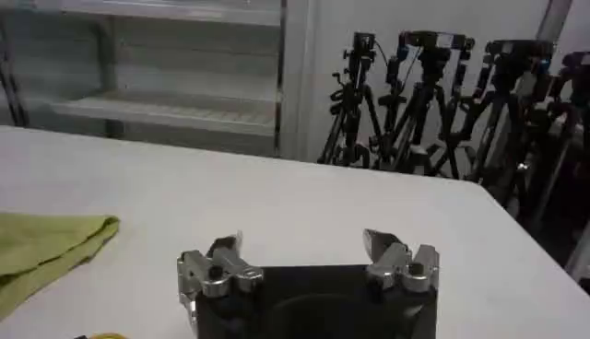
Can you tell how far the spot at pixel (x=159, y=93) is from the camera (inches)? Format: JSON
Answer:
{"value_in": 56.8}
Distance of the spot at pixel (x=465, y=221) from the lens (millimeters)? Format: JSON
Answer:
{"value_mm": 464}
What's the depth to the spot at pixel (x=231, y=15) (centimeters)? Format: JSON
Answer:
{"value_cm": 98.0}
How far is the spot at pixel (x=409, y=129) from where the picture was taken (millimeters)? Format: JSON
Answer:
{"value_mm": 1144}
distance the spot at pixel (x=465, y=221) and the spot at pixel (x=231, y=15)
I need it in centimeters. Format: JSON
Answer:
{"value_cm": 91.2}
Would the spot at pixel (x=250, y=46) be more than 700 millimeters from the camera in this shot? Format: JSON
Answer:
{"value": true}
